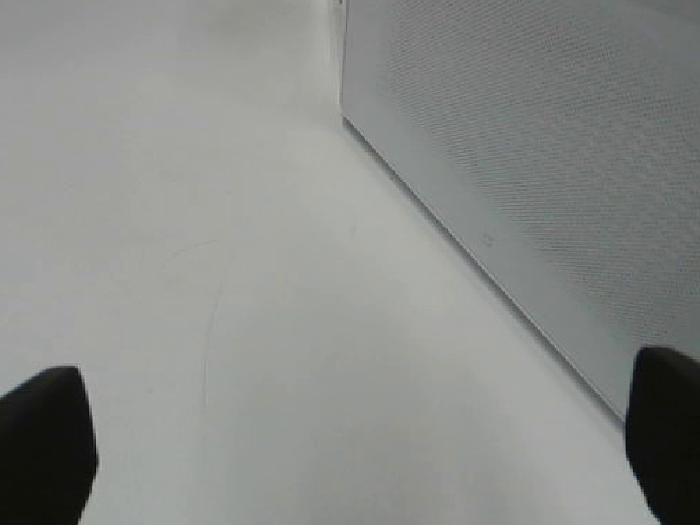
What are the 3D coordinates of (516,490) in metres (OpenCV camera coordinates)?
(0.088, 0.120, 0.365)

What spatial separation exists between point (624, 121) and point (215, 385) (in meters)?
0.256

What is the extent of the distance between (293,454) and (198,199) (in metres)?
0.204

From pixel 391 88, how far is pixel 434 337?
0.174 metres

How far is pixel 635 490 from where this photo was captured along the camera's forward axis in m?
0.368

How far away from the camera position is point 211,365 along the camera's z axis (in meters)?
0.404

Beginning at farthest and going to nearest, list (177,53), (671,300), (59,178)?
1. (177,53)
2. (59,178)
3. (671,300)

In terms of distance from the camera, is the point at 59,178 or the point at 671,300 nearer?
the point at 671,300

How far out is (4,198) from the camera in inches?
18.89

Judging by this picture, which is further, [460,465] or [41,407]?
[460,465]

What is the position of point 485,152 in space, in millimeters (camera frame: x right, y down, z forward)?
(80, -65, 402)

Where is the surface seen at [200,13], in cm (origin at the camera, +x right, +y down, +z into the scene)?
(-13.9, -23.2, 64.1)

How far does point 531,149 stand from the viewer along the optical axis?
0.366 m

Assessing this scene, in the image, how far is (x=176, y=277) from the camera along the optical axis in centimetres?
44.3

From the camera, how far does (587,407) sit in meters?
0.398

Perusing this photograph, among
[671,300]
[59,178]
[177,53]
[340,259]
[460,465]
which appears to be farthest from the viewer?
[177,53]

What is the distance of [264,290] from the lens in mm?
440

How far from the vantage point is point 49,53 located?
0.589 metres

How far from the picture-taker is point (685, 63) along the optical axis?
267 mm

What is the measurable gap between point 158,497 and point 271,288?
0.142 metres

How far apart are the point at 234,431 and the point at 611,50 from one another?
26.7 cm

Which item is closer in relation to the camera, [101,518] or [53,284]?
[101,518]

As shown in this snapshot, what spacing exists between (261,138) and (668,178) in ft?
1.053
